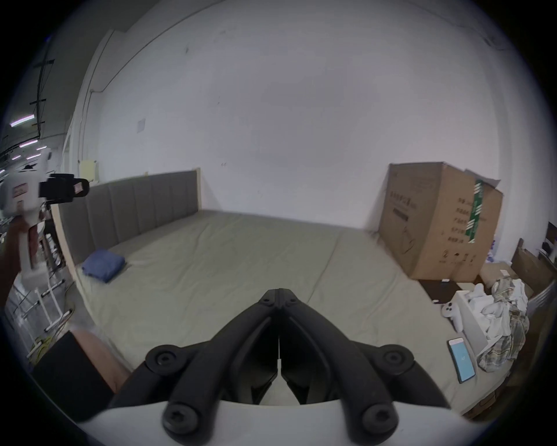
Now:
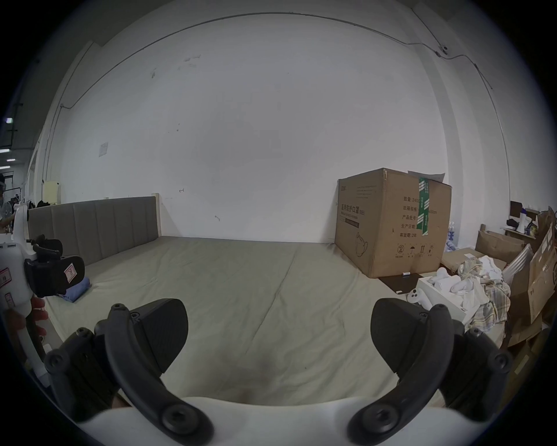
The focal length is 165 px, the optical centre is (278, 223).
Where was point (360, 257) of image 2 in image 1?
[404, 254]
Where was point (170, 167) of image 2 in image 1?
[210, 141]
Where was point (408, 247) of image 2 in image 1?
[453, 253]
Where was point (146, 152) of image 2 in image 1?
[184, 127]
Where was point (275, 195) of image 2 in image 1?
[321, 175]
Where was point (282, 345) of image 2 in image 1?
hidden
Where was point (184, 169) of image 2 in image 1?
[225, 143]
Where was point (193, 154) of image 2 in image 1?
[235, 128]
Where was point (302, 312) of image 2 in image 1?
[339, 311]
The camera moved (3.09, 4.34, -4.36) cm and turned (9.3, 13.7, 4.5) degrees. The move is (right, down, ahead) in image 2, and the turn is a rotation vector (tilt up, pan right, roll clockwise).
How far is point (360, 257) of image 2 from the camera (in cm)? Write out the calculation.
In image 1: (404, 254)
Lens distortion: too large to triangulate
Estimated depth: about 79.1 cm
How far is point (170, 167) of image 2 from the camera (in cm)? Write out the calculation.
In image 1: (210, 141)
Lens distortion: too large to triangulate
Estimated depth: about 118.8 cm
